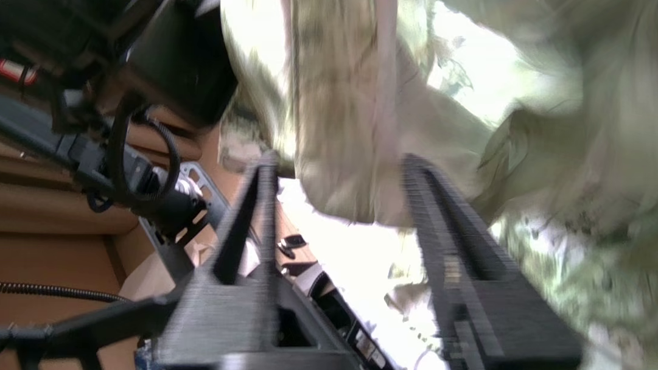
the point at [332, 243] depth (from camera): 56.1 cm
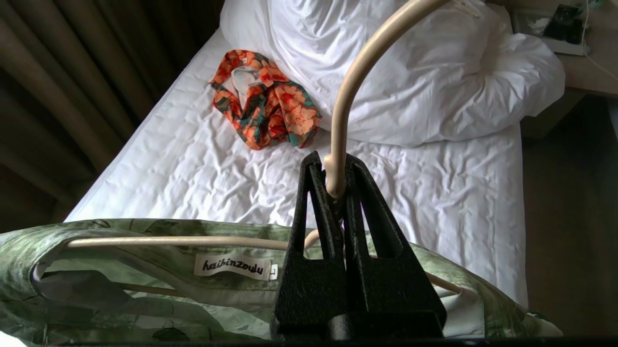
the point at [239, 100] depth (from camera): 100.6 cm
